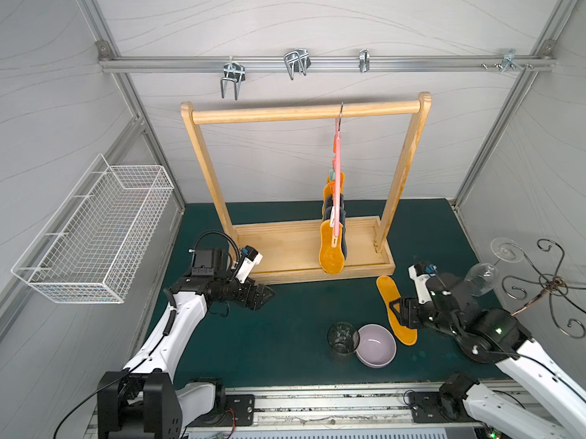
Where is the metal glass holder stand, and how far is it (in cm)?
(555, 285), 63.0 cm
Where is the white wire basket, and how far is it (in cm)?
(120, 209), 77.6 cm
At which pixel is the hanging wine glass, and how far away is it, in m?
(506, 249), 0.680 m
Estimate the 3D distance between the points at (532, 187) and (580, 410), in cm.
65.5
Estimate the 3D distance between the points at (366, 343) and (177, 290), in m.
0.538
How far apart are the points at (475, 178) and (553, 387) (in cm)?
87.9
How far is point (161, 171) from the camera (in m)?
0.768
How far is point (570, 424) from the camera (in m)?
0.437
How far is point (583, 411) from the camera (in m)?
0.423
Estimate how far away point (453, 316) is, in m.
0.535
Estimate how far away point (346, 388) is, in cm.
81.1
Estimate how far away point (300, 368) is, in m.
0.829
